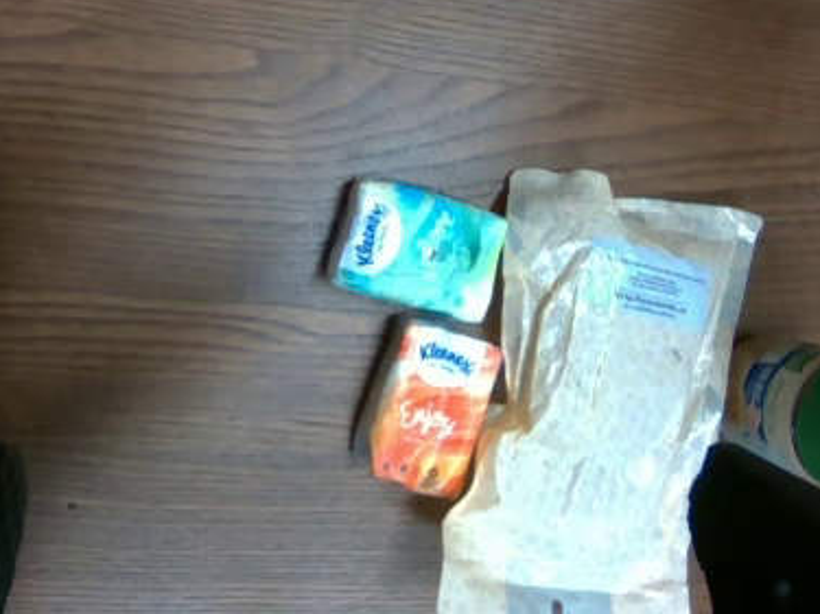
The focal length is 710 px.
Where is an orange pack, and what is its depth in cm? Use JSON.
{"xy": [423, 416], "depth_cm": 33.1}
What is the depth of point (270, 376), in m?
0.34
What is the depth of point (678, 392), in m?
0.35
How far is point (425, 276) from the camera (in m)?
0.33
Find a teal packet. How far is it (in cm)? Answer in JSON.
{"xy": [414, 256], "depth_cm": 32.7}
